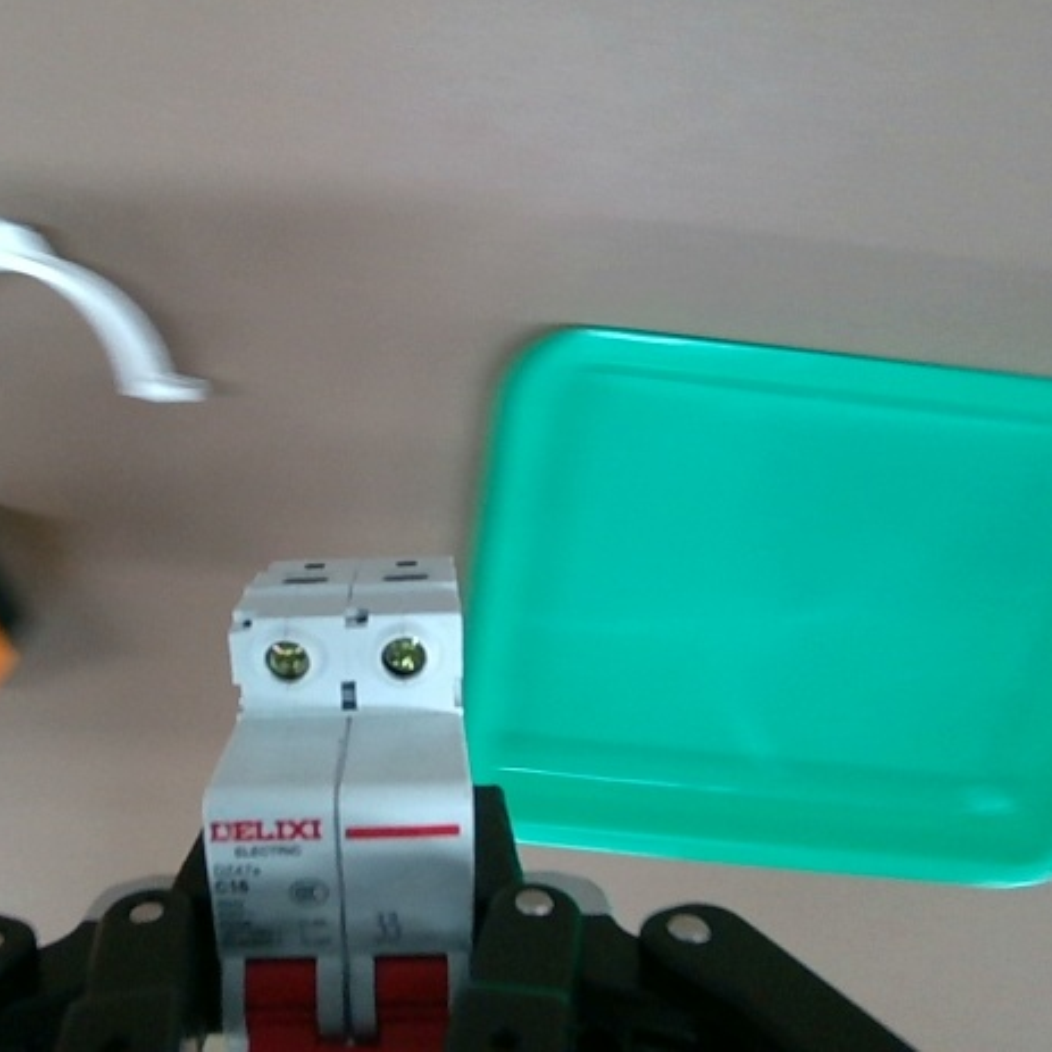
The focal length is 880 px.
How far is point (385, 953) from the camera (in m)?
0.121
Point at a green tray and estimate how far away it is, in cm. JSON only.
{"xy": [805, 603], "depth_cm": 42.7}
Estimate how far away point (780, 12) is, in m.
0.331
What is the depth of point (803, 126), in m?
0.346
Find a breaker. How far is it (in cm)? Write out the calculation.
Position in the image: (339, 796)
Endpoints: (206, 806), (471, 796)
Size in the image = √((471 − 206)² + (806 − 796)²) = 265 px
Physical size ≈ 3.6 cm
Distance = focal length × physical size / size in the image = 880 × 3.6 / 265 = 12.0 cm
